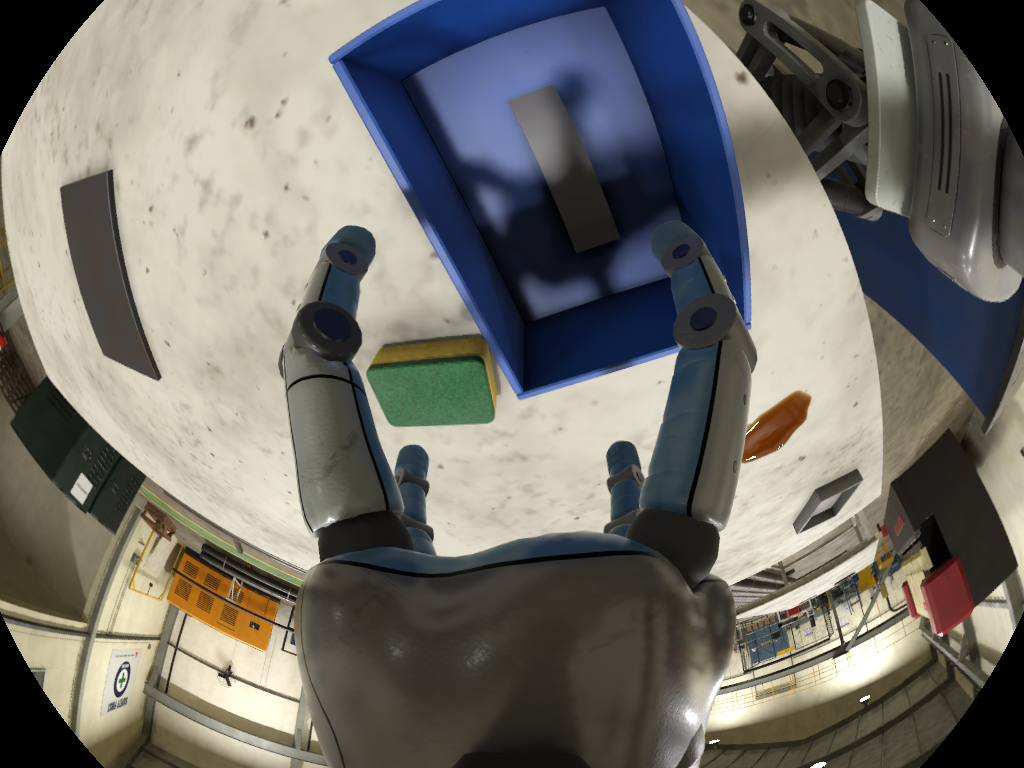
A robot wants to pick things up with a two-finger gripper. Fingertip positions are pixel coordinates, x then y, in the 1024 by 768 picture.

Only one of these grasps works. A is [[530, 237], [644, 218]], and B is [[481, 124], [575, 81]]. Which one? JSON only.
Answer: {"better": "A", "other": "slips"}

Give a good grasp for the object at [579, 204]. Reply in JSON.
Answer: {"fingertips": [[541, 220], [620, 195]]}

